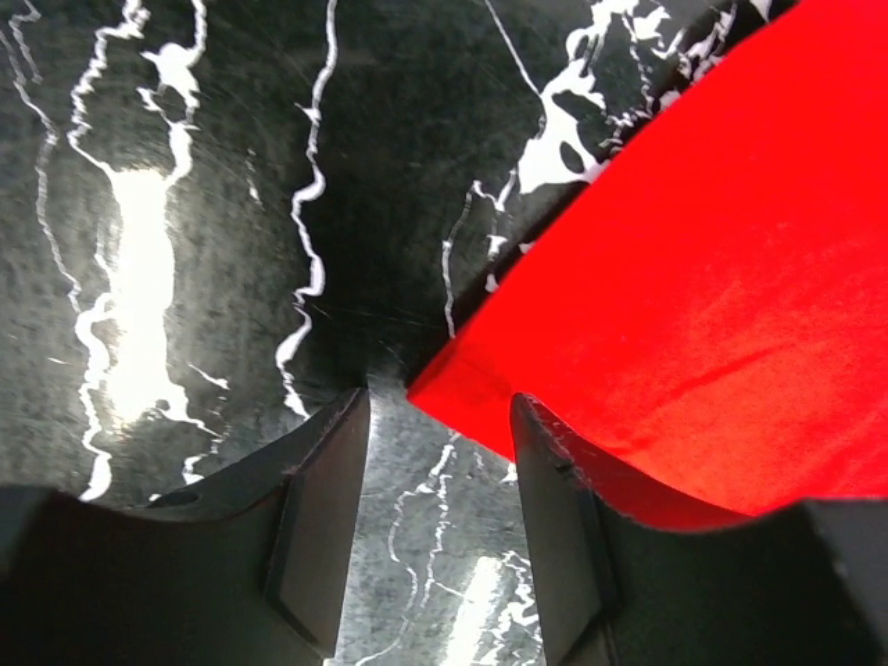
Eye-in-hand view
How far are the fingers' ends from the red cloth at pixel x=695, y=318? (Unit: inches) 3.2 inches
